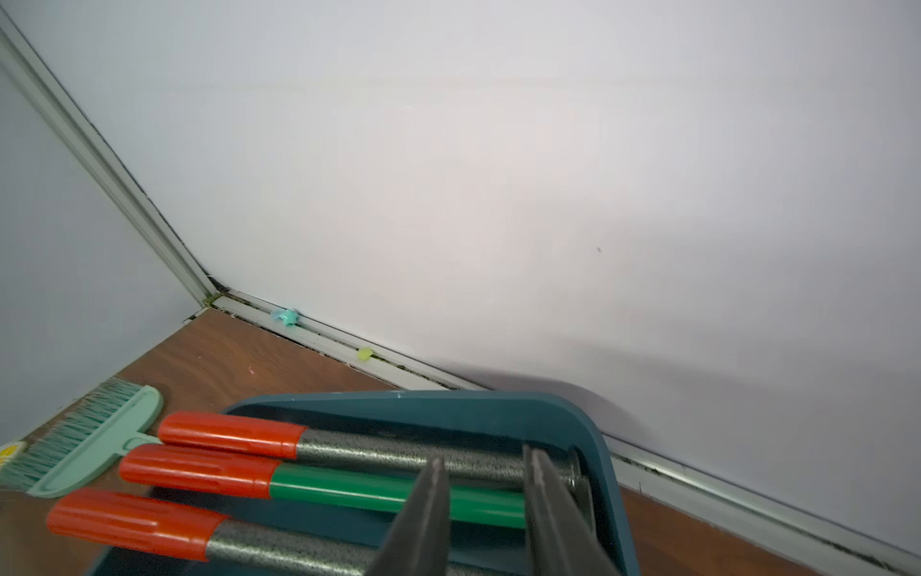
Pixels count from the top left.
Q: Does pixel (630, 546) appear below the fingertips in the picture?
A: Yes.
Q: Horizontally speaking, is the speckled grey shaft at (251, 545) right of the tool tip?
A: No.
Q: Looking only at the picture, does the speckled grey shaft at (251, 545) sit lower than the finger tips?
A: Yes.
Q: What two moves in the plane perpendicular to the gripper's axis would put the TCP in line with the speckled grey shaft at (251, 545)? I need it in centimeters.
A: It's 14.8cm to the left and 14.3cm down in the gripper's frame.
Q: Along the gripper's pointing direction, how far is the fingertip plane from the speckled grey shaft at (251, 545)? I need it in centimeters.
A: 5.5cm ahead.
